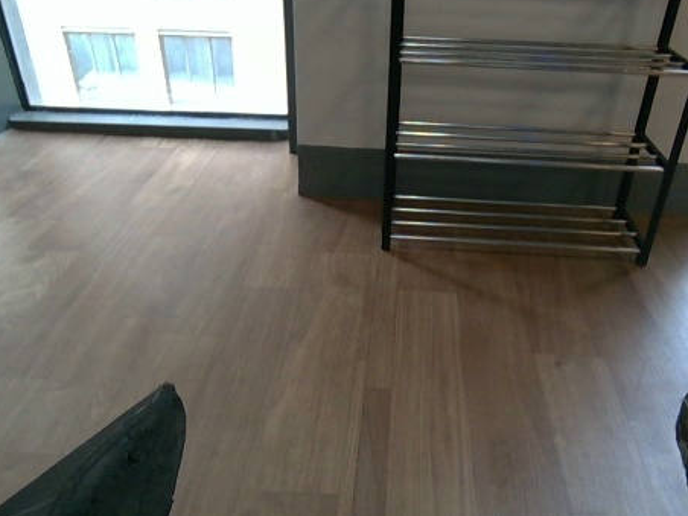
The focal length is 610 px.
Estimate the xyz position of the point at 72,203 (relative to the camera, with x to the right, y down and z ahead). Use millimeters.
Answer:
(-582, -117, 1328)

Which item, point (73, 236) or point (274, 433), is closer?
point (274, 433)

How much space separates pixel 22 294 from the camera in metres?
1.02

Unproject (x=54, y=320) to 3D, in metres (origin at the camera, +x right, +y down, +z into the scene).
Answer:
(-0.447, 0.097, 0.950)

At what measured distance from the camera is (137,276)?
106.0cm

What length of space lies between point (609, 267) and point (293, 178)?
72.7 centimetres

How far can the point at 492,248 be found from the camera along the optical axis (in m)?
1.13

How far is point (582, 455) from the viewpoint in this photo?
702mm

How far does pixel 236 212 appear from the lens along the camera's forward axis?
1281 millimetres

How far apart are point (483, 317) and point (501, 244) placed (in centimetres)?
24.2

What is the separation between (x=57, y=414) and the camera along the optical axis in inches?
30.40

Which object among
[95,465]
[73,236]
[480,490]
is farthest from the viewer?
[73,236]

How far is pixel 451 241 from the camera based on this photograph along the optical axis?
114.7 cm

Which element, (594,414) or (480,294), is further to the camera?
(480,294)

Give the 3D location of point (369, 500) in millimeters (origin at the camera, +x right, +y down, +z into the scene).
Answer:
(28, 266, 658)

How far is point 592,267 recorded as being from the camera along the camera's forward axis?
106.5cm

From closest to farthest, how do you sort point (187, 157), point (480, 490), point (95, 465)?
point (95, 465) → point (480, 490) → point (187, 157)

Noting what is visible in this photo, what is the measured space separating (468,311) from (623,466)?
33.7 centimetres

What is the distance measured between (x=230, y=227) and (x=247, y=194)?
162 millimetres

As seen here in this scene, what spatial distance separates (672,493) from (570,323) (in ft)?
1.03

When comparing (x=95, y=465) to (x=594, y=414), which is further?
(x=594, y=414)

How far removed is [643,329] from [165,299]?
75.5 cm

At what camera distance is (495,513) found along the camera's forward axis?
640 mm
